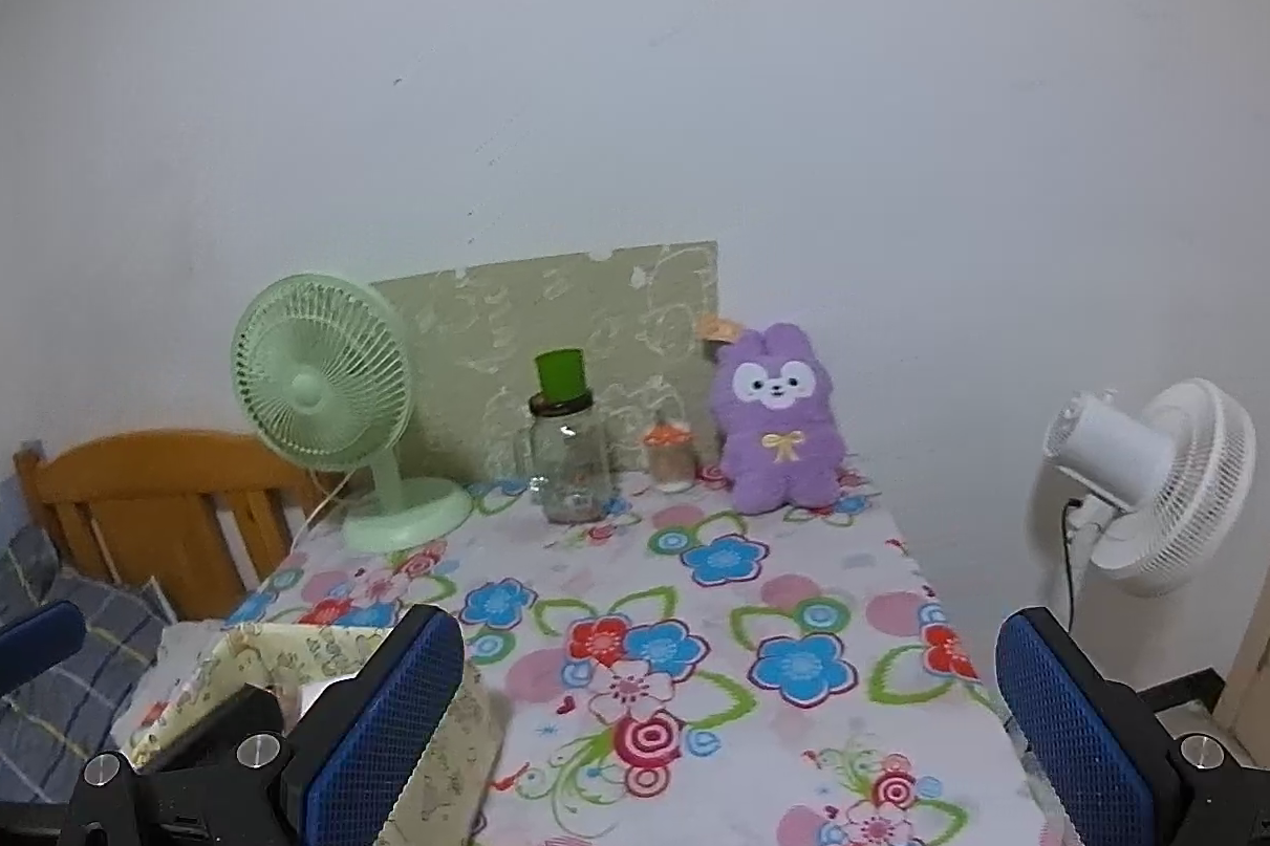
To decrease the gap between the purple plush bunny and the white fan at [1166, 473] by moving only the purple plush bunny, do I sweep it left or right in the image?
Right.
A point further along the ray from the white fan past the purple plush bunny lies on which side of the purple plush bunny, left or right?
Left.
